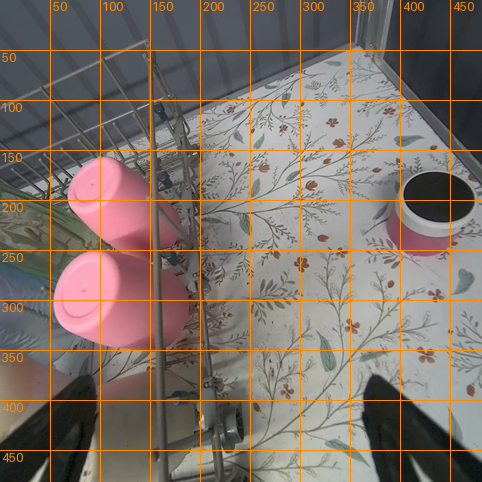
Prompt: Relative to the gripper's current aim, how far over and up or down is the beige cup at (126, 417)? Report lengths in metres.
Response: 0.065 left and 0.088 down

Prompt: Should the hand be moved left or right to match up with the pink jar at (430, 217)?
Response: right

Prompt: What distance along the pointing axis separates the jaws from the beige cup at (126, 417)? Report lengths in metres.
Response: 0.044

